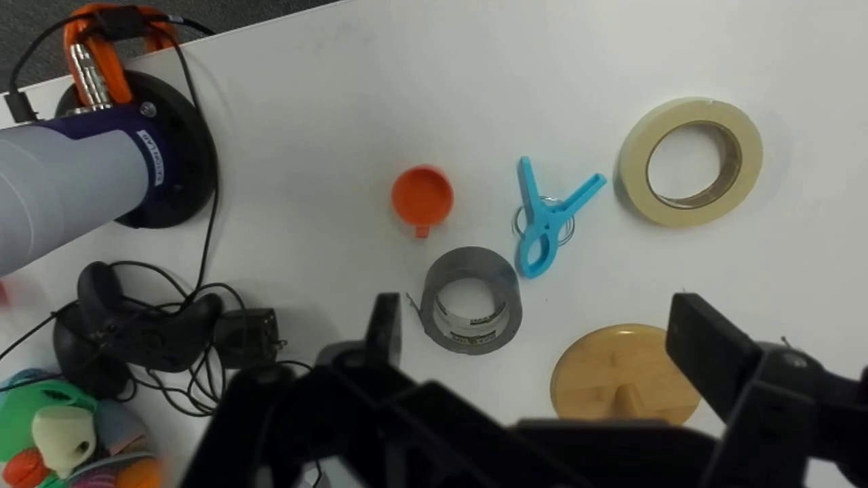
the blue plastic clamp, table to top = 23mm
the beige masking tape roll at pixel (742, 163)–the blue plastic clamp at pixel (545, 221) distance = 180mm
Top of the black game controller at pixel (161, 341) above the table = 47mm
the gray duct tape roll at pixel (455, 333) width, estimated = 99mm
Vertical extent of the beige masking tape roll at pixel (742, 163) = 23mm
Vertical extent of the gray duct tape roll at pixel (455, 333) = 50mm
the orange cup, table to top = 45mm
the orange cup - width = 57mm
